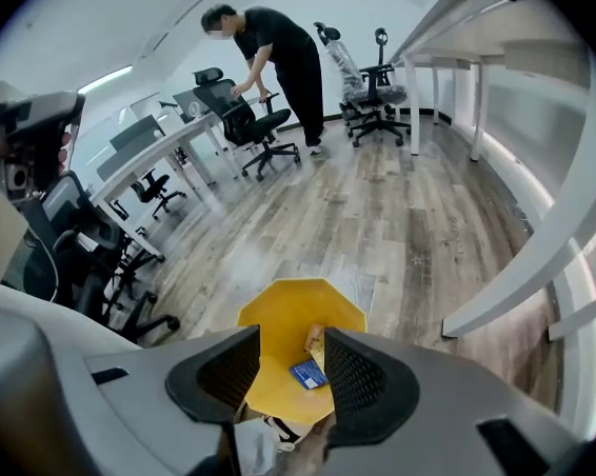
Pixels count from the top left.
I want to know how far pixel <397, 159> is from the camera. Looks like 100.9 cm.
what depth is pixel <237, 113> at About 112.6 cm from the camera.
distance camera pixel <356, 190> The depth is 88.9 cm.
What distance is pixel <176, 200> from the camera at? Estimated at 227.0 cm.
